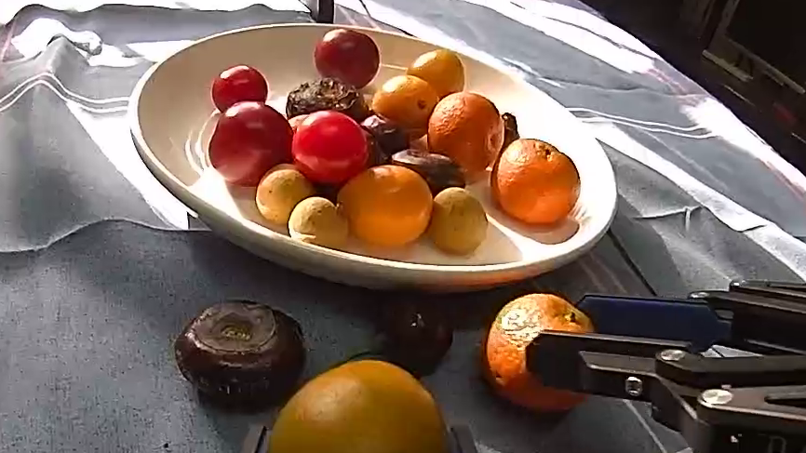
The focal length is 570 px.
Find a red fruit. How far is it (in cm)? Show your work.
Position in the image: (250, 138)
Endpoints: (214, 167), (282, 116)
Apparent span = √((282 - 214)² + (167 - 116)²) = 85 px
Physical span ≈ 3.8 cm
Depth = focal length × physical span / apparent span = 570 × 3.8 / 85 = 25.5 cm
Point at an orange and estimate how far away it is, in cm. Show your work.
Position in the image: (385, 205)
Endpoints: (350, 224), (427, 186)
Apparent span = √((427 - 350)² + (224 - 186)²) = 86 px
Physical span ≈ 3.6 cm
Depth = focal length × physical span / apparent span = 570 × 3.6 / 86 = 23.9 cm
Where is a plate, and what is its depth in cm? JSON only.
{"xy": [173, 117], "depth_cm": 27.7}
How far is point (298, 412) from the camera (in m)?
0.106
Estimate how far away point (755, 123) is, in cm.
93.0
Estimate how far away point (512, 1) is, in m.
0.683
